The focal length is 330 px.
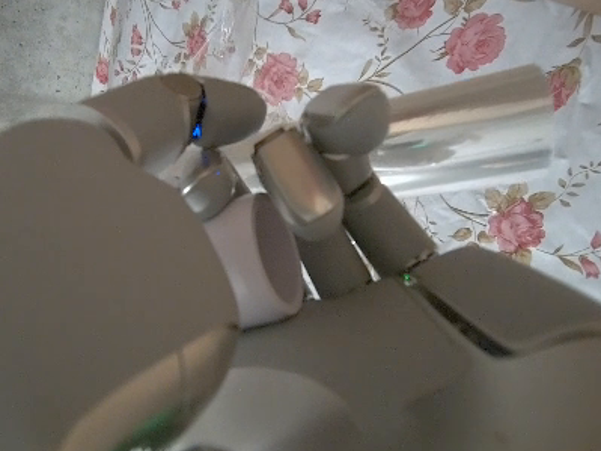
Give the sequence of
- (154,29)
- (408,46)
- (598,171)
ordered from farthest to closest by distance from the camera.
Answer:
(154,29) > (408,46) > (598,171)

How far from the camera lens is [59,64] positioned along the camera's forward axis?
741mm

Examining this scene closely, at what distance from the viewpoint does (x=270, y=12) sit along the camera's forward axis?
0.536m

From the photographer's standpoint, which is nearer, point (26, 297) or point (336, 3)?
point (26, 297)

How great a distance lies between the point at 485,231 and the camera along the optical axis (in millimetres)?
471

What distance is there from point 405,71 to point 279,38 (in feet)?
0.670

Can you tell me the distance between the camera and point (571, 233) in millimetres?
438

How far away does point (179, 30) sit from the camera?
619mm

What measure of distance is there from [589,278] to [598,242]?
0.039 m

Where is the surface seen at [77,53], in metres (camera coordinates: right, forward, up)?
(-0.571, 0.766, 0.405)

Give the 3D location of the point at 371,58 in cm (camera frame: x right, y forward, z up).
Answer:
(9.6, 49.3, 21.8)

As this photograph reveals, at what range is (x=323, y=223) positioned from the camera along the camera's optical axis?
87 mm

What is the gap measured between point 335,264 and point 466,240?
0.417m

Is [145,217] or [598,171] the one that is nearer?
[145,217]

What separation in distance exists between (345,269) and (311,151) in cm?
3.9

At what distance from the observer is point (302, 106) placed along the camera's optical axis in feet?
1.815

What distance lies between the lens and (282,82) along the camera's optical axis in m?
0.554

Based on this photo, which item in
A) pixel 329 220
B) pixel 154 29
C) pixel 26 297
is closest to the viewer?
pixel 26 297

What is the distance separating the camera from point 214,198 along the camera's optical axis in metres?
0.102

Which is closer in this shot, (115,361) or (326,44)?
(115,361)

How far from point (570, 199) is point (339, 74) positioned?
0.313 metres

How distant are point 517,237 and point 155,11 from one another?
2.303 feet

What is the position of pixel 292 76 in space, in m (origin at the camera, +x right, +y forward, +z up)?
(-0.016, 0.544, 0.223)
